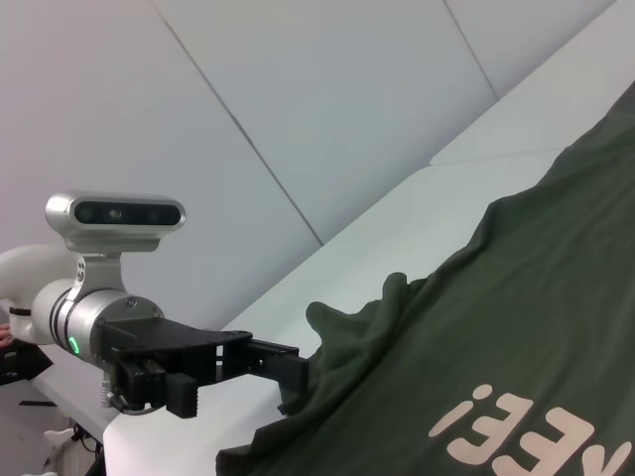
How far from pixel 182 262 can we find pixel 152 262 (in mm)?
42

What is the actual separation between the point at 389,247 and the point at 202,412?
287mm

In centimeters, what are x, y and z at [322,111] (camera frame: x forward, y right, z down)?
(92.6, 0.0, -20.0)

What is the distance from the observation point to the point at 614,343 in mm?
349

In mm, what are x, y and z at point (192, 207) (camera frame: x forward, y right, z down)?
(879, -190, -49)

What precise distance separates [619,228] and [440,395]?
0.610 ft

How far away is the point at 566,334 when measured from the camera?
1.256ft

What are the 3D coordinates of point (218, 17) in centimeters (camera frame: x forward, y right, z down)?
(85.6, -14.7, -31.7)

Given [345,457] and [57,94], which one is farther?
[57,94]

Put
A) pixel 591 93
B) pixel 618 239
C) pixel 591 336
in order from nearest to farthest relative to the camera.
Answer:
pixel 591 336, pixel 618 239, pixel 591 93

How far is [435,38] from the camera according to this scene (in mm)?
978

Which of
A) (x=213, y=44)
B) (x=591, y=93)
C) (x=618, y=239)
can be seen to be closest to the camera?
(x=618, y=239)

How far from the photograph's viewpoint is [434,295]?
0.52 metres

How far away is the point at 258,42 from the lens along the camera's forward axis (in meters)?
0.88

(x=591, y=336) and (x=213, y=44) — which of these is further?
(x=213, y=44)

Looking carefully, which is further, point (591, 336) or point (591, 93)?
point (591, 93)

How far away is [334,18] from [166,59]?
26.2 cm

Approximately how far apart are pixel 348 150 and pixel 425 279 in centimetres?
43.6

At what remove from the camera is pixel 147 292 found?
867 millimetres

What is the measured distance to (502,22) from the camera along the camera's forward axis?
40.10 inches

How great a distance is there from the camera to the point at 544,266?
1.540 feet

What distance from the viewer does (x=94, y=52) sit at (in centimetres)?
80.9

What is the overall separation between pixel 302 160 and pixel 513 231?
442mm
